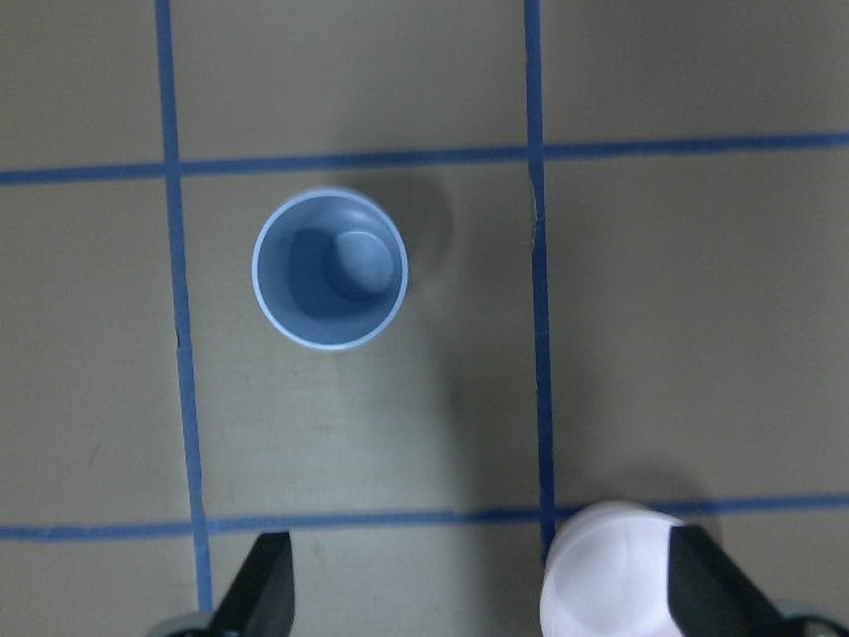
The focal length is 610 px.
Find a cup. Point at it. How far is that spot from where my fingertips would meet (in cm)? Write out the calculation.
Where the fingertips would meet: at (475, 541), depth ≈ 16.0 cm
Cup: at (328, 270), depth ≈ 38.4 cm
Forward = object depth − fingertip depth = 38.4 − 16.0 = 22.4 cm
Right of the fingertips ≈ -7.6 cm
Down from the fingertips ≈ -8.8 cm
Straight-line distance = √(forward² + right² + down²) = √(22.4² + (-7.6)² + (-8.8)²) = 25.2 cm
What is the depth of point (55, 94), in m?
0.388
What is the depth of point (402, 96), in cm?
38.4
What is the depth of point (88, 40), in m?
0.384
